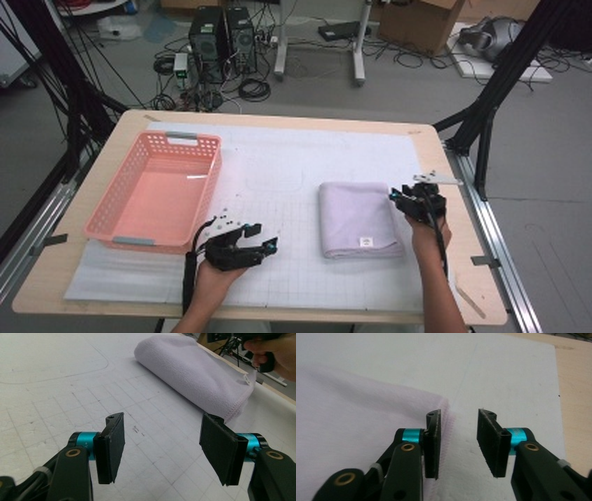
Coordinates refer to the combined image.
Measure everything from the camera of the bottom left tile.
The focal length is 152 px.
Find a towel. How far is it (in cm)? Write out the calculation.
Location: (195, 371)
Opposite edges: (139, 342), (246, 399)
Apparent size = √((246 - 139)² + (399 - 342)²) = 121 px
Actual size ≈ 18.4 cm
Distance = focal length × actual size / apparent size = 152 × 18.4 / 121 = 23.1 cm
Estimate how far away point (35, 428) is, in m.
0.13
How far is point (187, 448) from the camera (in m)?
0.16
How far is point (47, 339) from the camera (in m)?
0.23
